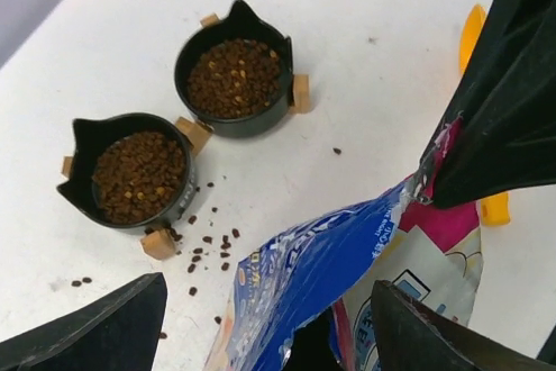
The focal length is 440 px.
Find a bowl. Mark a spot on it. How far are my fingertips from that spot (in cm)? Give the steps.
Where the fingertips would meet: at (265, 287), depth ≈ 14.9 cm
Bowl: at (94, 136), depth ≈ 45.8 cm
Ahead = object depth - fingertip depth = 45.8 - 14.9 = 30.9 cm
Right of the fingertips ≈ -18.9 cm
Down from the fingertips ≈ -12.1 cm
Distance = √(ahead² + right² + down²) = √(30.9² + (-18.9)² + (-12.1)²) = 38.2 cm
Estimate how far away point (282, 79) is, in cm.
47.3
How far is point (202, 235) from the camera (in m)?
0.473
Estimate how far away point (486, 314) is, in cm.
42.2
